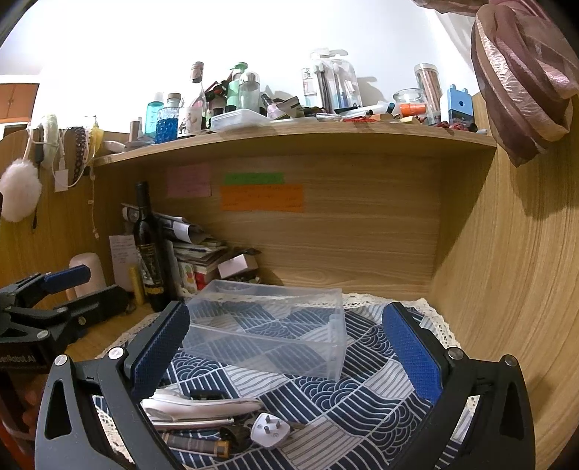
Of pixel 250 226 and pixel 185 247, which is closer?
pixel 185 247

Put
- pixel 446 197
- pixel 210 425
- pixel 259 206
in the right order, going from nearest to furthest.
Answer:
pixel 210 425 → pixel 446 197 → pixel 259 206

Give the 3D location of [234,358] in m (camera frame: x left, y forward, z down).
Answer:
(0.081, 0.298, 0.182)

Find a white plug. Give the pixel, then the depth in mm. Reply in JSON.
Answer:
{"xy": [270, 429], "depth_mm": 174}

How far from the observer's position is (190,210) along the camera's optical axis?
57.9 cm

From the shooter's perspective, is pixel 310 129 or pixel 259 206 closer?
pixel 310 129

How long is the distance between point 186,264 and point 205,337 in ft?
0.750

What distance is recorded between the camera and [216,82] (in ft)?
1.378

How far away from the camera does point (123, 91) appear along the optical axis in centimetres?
57.3

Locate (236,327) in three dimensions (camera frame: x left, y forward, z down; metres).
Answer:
(0.100, 0.406, 0.177)

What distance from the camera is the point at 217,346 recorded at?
0.297 m

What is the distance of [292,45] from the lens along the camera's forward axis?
0.436 m

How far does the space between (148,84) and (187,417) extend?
0.889 metres

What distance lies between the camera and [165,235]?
0.460 m

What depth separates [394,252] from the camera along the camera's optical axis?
1.590 ft

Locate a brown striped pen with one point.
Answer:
(194, 444)

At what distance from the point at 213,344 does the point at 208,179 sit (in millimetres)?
403

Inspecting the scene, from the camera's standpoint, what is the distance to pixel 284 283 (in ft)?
1.849

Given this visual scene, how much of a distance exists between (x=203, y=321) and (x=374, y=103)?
59.6cm
